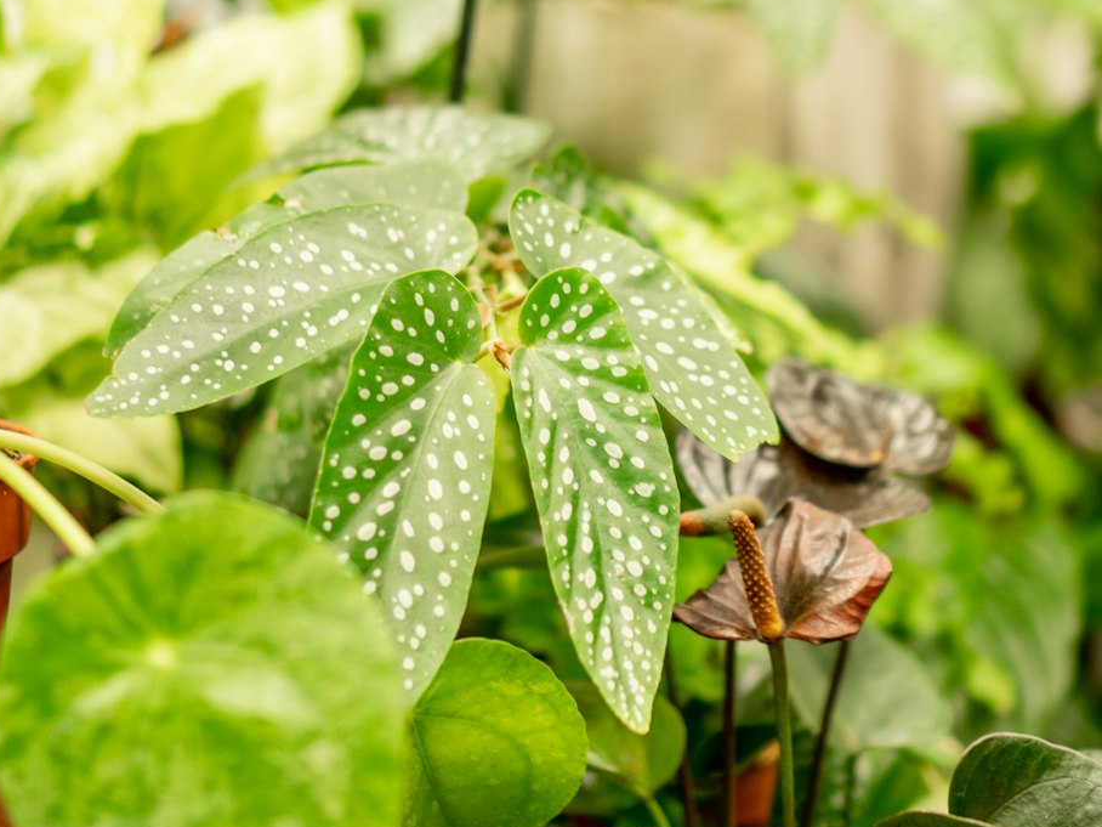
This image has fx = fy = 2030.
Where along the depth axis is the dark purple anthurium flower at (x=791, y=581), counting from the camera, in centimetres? 56.3 cm
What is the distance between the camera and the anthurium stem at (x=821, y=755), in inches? 24.6 in
